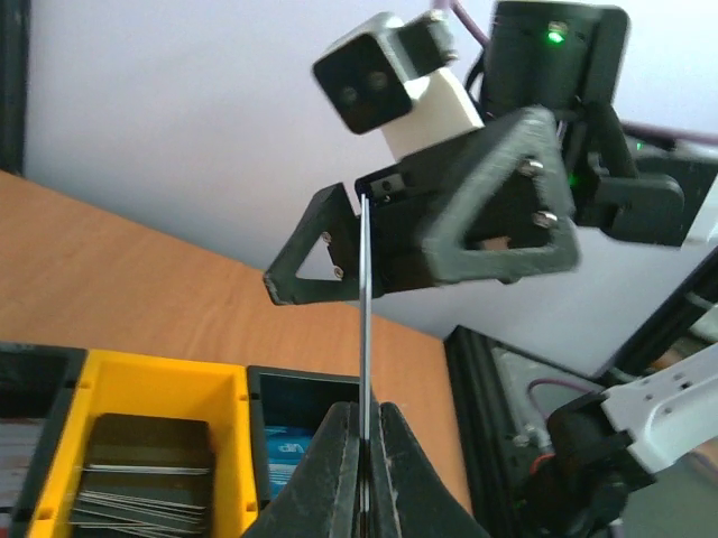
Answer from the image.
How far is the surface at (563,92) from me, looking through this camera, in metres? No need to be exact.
0.24 metres
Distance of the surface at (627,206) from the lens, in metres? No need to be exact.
0.25 metres
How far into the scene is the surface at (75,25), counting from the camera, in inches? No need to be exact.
22 inches
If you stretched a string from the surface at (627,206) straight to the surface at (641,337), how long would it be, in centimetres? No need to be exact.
58 centimetres
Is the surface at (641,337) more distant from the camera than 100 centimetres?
no
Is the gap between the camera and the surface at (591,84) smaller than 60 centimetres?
yes
